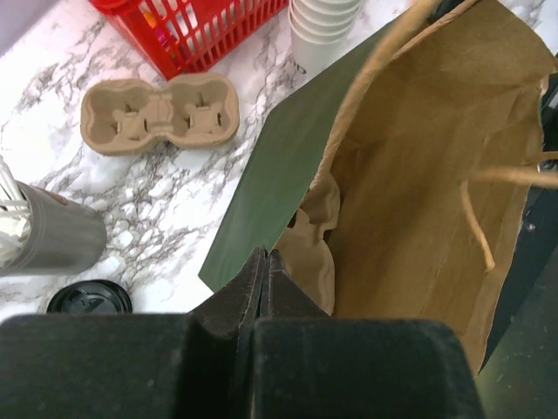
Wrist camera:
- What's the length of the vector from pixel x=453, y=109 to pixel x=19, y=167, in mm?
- approximately 588 mm
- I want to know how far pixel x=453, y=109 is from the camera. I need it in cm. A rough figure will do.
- approximately 27 cm
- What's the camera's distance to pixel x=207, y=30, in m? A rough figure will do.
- approximately 0.45 m
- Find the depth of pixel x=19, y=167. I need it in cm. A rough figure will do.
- approximately 51 cm
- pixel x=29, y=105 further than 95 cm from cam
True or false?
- false
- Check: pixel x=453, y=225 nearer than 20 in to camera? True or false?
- true
